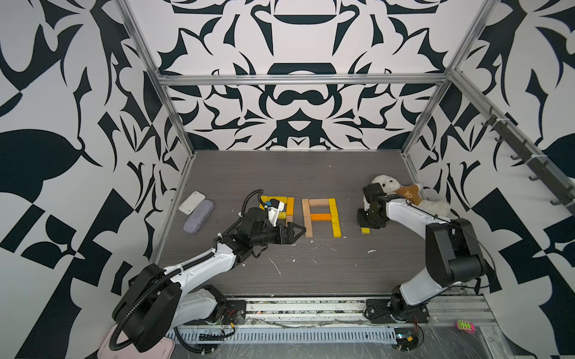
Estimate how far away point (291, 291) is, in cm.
80.1
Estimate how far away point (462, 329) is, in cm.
70.8
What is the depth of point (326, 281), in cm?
83.1
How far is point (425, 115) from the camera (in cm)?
108.0
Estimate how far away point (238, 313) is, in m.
0.75
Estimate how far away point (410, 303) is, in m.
0.63
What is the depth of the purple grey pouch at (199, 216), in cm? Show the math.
Physical size ≈ 16.3 cm
Opposite edges: (187, 233), (211, 200)
Apparent size = sqrt((211 - 187)^2 + (233 - 200)^2) = 41 px
Focal length ≈ 230 px
Distance from the camera = focal length * physical size / apparent size = 230 * 16.3 / 41 = 91.4 cm
